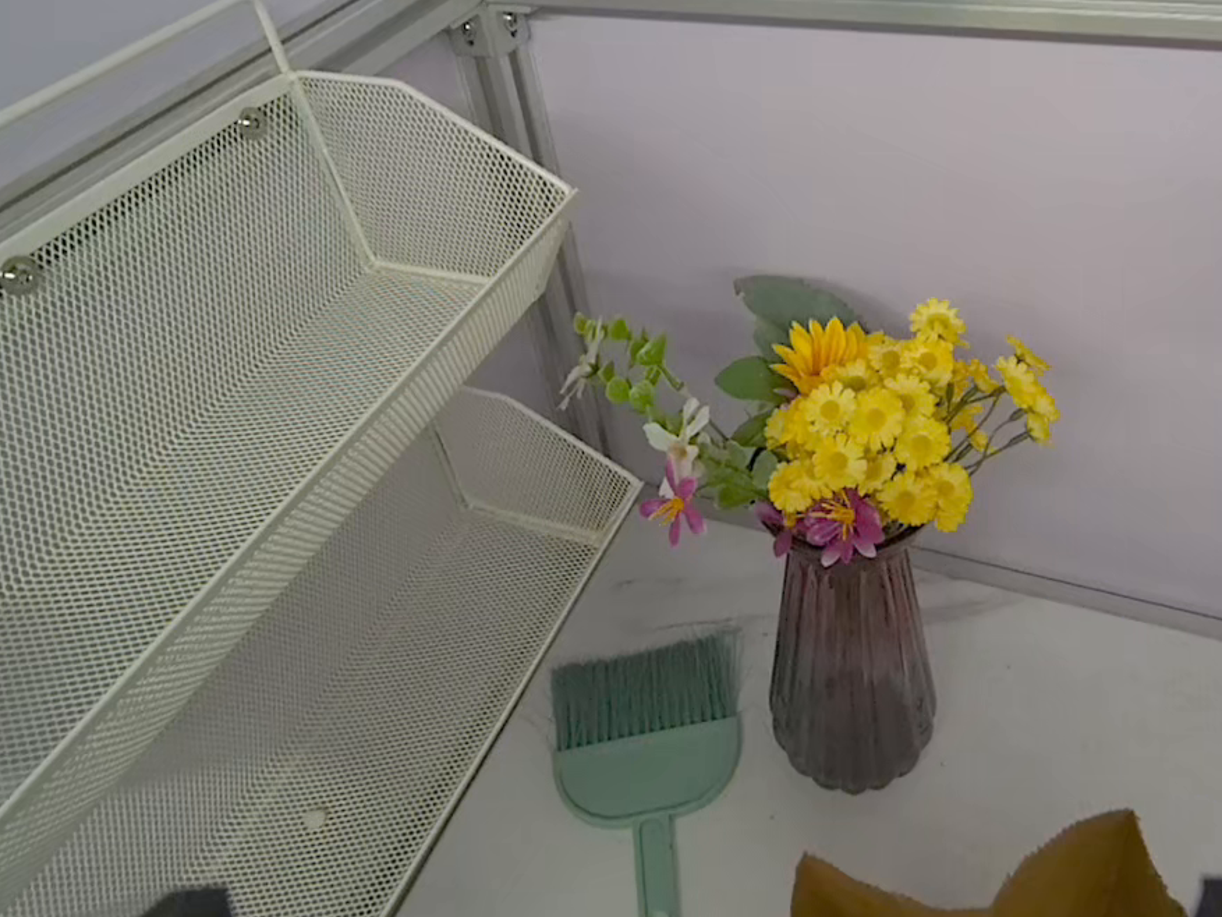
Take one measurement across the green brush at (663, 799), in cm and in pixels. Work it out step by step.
Actual span ≈ 9.6 cm
Endpoints: (564, 803), (718, 798)
Apparent span = sqrt((718 - 564)^2 + (803 - 798)^2) = 154 px
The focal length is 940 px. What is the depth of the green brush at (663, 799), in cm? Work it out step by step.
Depth = focal length * actual span / apparent span = 940 * 9.6 / 154 = 58.6 cm
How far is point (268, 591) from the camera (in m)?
0.32
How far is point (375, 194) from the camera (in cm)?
45.3
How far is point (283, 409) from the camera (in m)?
0.42
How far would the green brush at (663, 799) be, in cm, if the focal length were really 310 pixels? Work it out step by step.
Depth = focal length * actual span / apparent span = 310 * 9.6 / 154 = 19.3 cm
